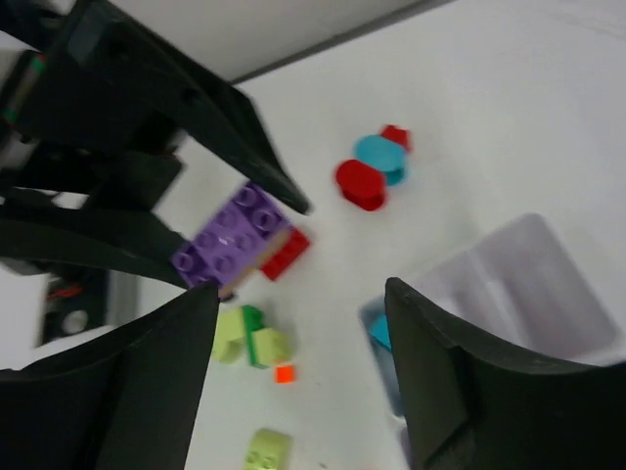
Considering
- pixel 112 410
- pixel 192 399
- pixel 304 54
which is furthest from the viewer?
pixel 304 54

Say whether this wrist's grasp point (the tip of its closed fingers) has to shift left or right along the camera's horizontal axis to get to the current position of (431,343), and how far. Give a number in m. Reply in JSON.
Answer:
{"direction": "right", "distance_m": 0.032}

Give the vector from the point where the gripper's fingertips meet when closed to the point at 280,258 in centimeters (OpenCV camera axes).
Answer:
(-3.4, 0.4, 28.6)

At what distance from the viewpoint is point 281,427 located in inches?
14.73

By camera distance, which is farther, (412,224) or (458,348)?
(412,224)

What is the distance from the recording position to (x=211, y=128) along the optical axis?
0.564 feet

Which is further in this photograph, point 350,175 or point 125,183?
point 350,175

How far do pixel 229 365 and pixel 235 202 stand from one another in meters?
0.278

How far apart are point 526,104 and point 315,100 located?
265mm

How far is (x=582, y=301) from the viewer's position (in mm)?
235

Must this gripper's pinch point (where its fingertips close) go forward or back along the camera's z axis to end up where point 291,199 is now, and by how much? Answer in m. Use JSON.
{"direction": "forward", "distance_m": 0.047}

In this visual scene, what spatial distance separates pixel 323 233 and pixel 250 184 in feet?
0.861

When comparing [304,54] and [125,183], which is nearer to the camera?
[125,183]

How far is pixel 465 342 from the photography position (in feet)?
0.276

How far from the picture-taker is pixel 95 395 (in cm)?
6.5

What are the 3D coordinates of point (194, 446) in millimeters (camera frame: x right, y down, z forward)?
(-124, 214, 393)

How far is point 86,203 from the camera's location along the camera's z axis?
201 millimetres

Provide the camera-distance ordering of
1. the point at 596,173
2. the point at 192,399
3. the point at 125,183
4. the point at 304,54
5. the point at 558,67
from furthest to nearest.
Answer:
the point at 304,54 → the point at 558,67 → the point at 596,173 → the point at 125,183 → the point at 192,399

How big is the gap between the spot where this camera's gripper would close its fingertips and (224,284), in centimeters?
6.1

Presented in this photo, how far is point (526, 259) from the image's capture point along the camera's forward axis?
0.287 m

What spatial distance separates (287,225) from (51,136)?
0.106 m

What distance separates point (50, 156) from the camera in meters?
0.177

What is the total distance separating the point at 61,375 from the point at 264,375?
1.182 feet

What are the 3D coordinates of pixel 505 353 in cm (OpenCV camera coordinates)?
(3.7, 2.3, 7.5)

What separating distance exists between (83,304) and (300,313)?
0.302m

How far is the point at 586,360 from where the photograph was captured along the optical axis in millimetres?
223

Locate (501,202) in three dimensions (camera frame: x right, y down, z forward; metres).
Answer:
(0.194, -0.037, 0.400)
